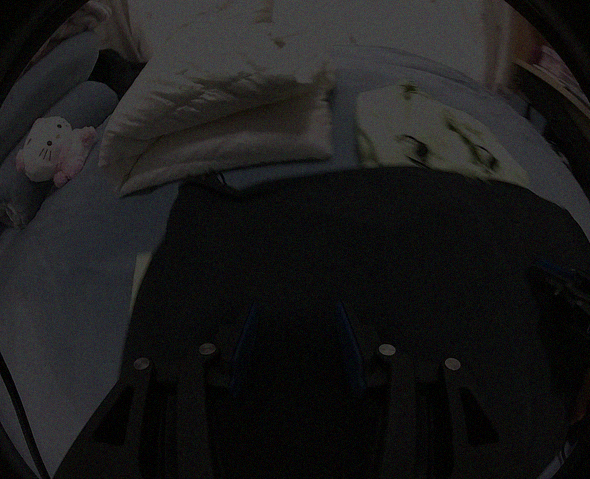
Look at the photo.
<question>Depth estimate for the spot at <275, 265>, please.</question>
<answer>0.141 meters.</answer>
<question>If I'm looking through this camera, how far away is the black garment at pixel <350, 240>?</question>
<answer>0.149 meters.</answer>
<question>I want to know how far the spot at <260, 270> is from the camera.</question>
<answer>0.140 meters.</answer>
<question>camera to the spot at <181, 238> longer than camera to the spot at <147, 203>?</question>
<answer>No.</answer>
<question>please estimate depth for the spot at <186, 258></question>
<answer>0.148 meters.</answer>
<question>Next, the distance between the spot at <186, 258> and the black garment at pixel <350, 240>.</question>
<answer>0.114 meters.</answer>
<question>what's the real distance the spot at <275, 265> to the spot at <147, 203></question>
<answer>0.227 meters.</answer>
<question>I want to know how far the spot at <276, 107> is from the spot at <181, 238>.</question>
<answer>0.153 meters.</answer>
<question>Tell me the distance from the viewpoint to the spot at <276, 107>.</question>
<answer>0.194 meters.</answer>
